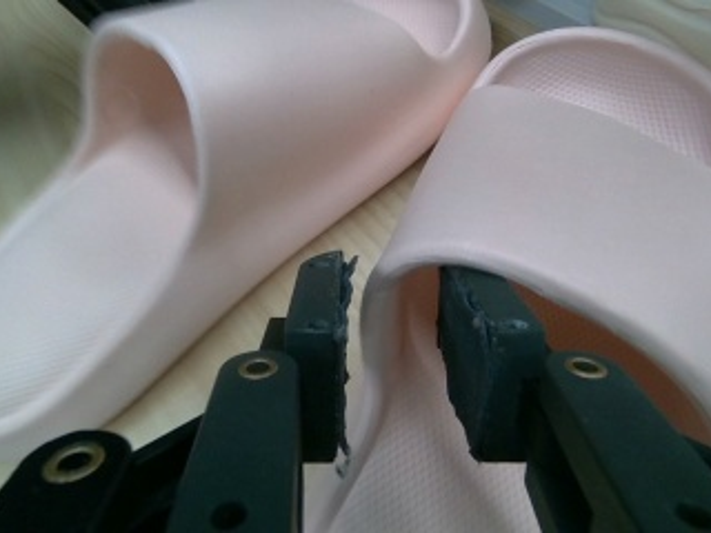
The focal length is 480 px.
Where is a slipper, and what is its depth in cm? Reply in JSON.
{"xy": [267, 103], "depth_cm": 14.2}
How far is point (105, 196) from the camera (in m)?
0.193
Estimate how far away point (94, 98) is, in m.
0.182
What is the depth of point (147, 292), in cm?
16.0
